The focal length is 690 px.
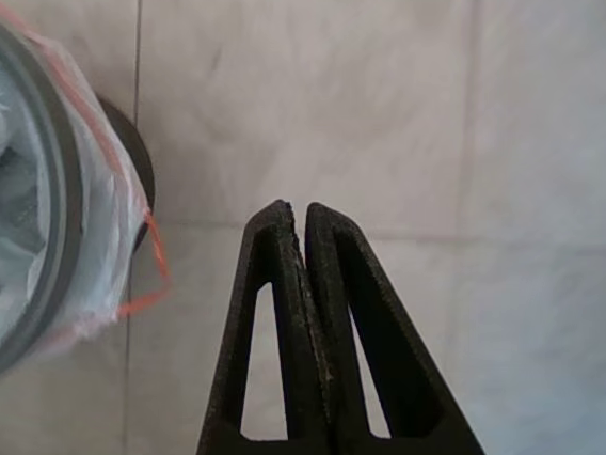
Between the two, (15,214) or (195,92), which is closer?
(15,214)

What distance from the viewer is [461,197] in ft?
2.077

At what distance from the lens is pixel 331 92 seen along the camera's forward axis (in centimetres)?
62.9

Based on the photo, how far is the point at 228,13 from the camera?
627 millimetres

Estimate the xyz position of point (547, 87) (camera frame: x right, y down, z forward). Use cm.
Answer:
(21.2, -12.2, 62.4)

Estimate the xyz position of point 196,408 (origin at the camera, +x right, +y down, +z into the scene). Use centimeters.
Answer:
(-10.4, 17.6, 65.7)

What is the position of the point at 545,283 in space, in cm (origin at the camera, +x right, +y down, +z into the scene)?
(21.7, 5.1, 63.7)

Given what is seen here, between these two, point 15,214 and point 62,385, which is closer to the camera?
point 15,214

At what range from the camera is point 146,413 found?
25.83 inches

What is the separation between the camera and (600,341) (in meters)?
0.640

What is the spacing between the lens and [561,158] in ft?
2.061

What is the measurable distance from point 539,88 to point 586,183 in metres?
0.094

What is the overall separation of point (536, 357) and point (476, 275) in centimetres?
9.3

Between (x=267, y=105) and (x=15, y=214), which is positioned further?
(x=267, y=105)

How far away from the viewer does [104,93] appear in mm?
640

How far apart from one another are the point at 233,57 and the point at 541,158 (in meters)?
0.290

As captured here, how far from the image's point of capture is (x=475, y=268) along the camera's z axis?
638 mm

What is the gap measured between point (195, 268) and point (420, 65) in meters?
0.275

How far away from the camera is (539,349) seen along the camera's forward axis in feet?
2.103

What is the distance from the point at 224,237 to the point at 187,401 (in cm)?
16.3

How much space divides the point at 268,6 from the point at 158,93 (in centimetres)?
12.7
